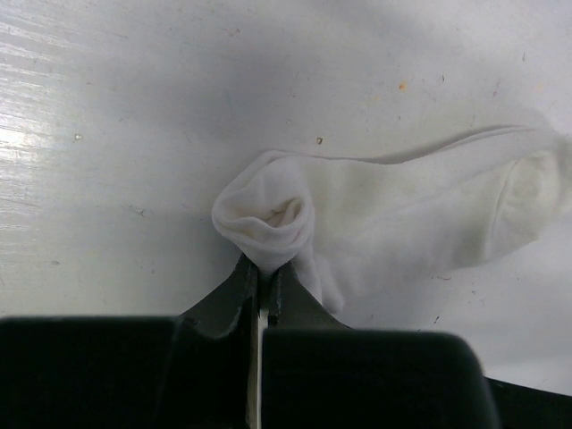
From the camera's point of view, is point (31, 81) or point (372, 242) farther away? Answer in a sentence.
Comparing how far point (372, 242) and point (31, 81) are from the camera, the farther is point (372, 242).

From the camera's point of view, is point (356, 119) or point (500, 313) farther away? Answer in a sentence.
Comparing how far point (500, 313) and point (356, 119) are from the camera, the farther is point (500, 313).

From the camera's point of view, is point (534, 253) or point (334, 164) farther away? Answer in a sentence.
Comparing how far point (334, 164) and point (534, 253) are from the camera, the farther is point (534, 253).

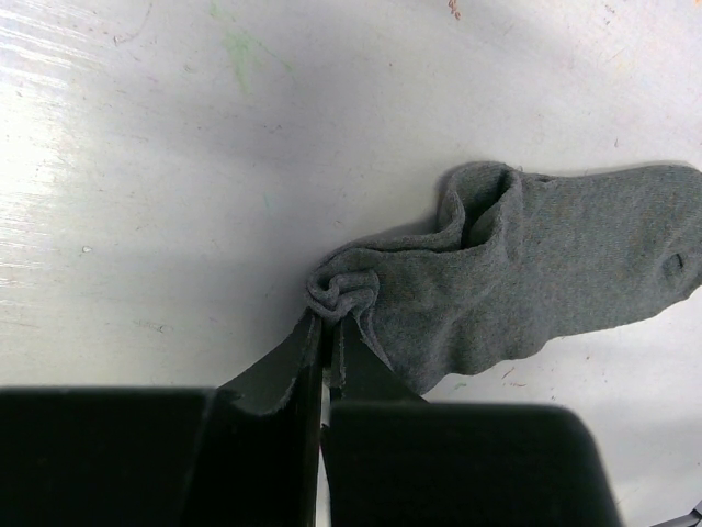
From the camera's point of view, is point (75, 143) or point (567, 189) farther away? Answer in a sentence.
Comparing how far point (567, 189) and point (75, 143) are from the camera, the farther is point (567, 189).

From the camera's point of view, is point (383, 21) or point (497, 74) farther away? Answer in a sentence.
Comparing how far point (497, 74) and point (383, 21) are from the camera, the farther is point (497, 74).

